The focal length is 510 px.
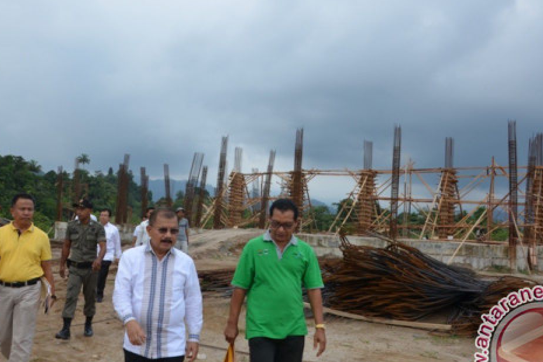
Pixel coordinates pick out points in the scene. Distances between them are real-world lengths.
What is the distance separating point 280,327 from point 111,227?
18.2 ft

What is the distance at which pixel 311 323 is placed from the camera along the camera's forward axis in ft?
24.3

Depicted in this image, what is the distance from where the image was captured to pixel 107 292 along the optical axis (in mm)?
9213

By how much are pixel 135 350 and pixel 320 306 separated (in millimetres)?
1185

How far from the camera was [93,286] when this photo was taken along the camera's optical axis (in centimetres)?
600

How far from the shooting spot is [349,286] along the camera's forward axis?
7.72 m

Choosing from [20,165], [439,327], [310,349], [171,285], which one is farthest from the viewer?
[20,165]

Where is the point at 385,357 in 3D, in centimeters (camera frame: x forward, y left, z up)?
(560, -124, -192)

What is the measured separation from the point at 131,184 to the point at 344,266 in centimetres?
4324

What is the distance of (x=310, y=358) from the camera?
213 inches

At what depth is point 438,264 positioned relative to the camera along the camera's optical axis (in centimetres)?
781

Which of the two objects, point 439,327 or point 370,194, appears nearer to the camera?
point 439,327

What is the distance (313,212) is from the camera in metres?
20.9

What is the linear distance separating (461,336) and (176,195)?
41151 millimetres

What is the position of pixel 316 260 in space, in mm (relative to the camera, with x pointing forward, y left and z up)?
(3236, -281, -502)

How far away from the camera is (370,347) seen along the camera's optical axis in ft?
19.9

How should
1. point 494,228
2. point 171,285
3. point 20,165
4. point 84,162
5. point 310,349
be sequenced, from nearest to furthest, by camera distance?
point 171,285
point 310,349
point 494,228
point 20,165
point 84,162

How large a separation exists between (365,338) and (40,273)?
4.07 m

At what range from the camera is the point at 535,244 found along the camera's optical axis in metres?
14.1

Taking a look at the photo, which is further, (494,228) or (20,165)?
(20,165)

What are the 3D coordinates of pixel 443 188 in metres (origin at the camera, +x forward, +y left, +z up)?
(17.91, -5.96, -0.27)

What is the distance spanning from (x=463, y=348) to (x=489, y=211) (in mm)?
11719

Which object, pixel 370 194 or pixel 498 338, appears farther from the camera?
pixel 370 194
